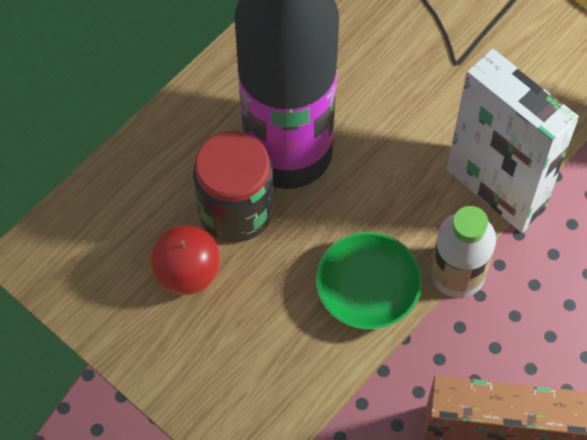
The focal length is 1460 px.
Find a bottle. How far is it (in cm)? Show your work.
Position in the image: (462, 252)
Edges: (436, 244), (491, 258)
Size in pixels = sqrt((491 - 436)^2 + (258 - 244)^2) = 57 px
Actual size: about 5.0 cm
Distance from the camera = focal length * actual size / size in pixels = 1460 * 5.0 / 57 = 128.1 cm
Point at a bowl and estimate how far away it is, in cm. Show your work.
Position in the image: (369, 280)
Edges: (316, 280), (421, 280)
Size in pixels = 421 - 316 = 105 px
Actual size: about 9.7 cm
Distance from the camera = focal length * actual size / size in pixels = 1460 * 9.7 / 105 = 134.9 cm
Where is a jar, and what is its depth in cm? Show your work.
Position in the image: (234, 186)
Edges: (194, 188), (272, 184)
Size in pixels = sqrt((272 - 194)^2 + (188 - 184)^2) = 78 px
Actual size: about 7.1 cm
Distance from the camera = focal length * actual size / size in pixels = 1460 * 7.1 / 78 = 132.9 cm
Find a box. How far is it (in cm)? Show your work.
Position in the image: (509, 139)
Edges: (460, 103), (555, 178)
Size in pixels = sqrt((555 - 460)^2 + (178 - 103)^2) = 121 px
Actual size: about 11.2 cm
Distance from the camera = focal length * actual size / size in pixels = 1460 * 11.2 / 121 = 135.1 cm
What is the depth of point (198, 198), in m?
1.33
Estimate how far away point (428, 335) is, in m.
1.34
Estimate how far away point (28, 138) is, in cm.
226.2
